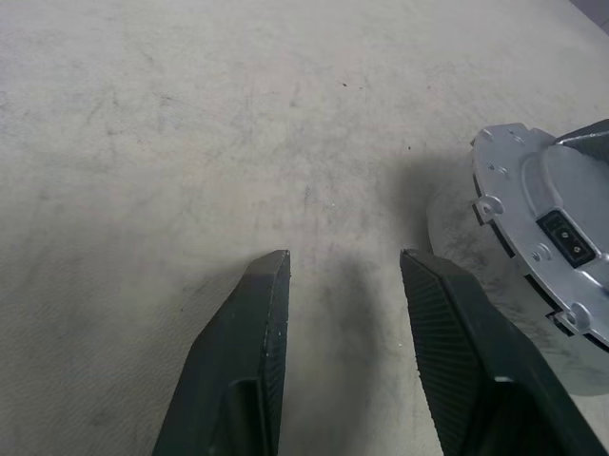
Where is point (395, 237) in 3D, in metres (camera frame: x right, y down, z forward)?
(0.028, 0.002, 0.115)

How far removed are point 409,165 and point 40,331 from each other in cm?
12.1

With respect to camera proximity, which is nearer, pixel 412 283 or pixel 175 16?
pixel 412 283

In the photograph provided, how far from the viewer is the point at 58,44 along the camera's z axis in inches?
4.42

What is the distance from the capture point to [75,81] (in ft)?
0.35

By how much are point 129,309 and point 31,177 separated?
0.04 metres

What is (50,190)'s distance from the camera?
8.8 centimetres

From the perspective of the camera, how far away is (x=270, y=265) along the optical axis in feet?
0.30

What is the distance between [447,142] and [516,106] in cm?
8.6

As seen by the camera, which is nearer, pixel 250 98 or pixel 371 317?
pixel 371 317

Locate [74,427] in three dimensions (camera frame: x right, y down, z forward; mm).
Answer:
(-40, 35, 65)

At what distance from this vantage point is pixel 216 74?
13.1 cm

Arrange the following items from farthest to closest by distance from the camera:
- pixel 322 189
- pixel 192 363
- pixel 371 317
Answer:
1. pixel 322 189
2. pixel 371 317
3. pixel 192 363

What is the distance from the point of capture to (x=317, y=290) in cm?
9.7

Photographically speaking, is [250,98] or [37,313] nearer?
[37,313]

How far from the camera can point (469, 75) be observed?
0.694ft

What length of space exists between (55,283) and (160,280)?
21 millimetres

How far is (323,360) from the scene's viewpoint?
0.09m

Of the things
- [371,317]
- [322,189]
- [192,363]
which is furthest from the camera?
[322,189]

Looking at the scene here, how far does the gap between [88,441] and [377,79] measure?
166 mm

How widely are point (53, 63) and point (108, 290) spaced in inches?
2.93

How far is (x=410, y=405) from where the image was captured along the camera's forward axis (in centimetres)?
8.6

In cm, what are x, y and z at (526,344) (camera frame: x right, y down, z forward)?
(3.8, 2.0, 6.4)
